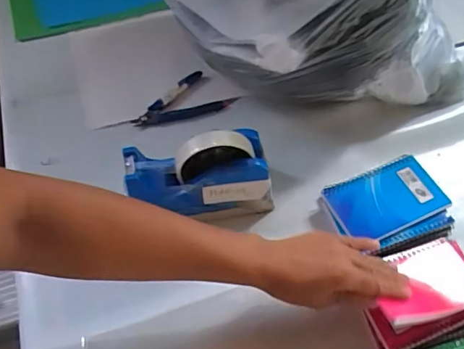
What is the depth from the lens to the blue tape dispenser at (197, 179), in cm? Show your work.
Opposite edges: (124, 183), (268, 169)
Actual span across the view ≈ 15.9 cm
Span in pixels = √((268 - 124)² + (183 - 169)²) = 145 px
Focal length ≈ 470 px
Depth = focal length × actual span / span in pixels = 470 × 15.9 / 145 = 51.5 cm
